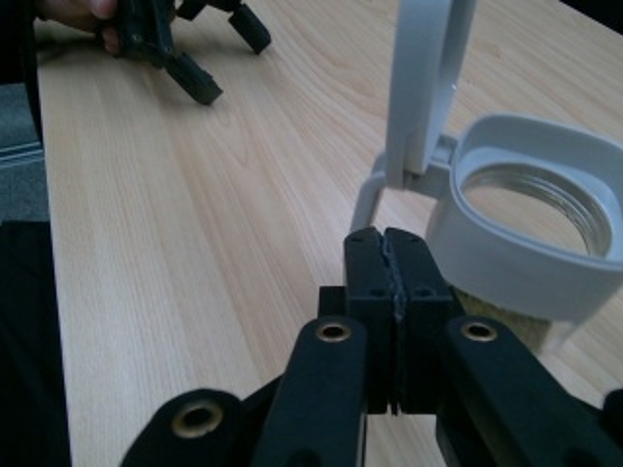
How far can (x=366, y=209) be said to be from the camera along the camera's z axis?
0.18 m

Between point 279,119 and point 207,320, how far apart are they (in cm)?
18.2

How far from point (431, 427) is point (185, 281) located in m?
0.15

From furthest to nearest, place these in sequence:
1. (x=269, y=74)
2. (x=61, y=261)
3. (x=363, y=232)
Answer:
(x=269, y=74), (x=61, y=261), (x=363, y=232)

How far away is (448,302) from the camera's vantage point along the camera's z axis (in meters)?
0.08

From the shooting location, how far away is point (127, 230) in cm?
26.9

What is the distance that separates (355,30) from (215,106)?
0.640 feet

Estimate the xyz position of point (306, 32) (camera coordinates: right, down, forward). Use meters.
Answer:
(-0.004, -0.211, 0.444)

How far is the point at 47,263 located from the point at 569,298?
0.36 m

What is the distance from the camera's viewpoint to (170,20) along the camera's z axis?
0.33 m

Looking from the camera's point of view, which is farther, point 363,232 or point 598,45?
point 598,45

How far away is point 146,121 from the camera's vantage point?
0.34 metres

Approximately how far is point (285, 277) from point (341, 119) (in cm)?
16.1

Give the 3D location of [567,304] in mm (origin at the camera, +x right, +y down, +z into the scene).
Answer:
(91, 25, 143)

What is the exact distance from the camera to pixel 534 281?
13.9 cm

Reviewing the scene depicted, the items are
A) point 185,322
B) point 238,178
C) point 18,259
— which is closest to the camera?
point 185,322

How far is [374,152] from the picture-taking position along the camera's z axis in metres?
0.32

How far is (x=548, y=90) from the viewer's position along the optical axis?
39.0 cm

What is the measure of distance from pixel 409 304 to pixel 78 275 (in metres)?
0.23

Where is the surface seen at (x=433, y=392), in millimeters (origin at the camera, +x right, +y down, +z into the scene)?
(23, 30, 78)

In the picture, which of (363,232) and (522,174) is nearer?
(363,232)

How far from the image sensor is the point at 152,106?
0.35m

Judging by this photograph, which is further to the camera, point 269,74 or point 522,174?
point 269,74
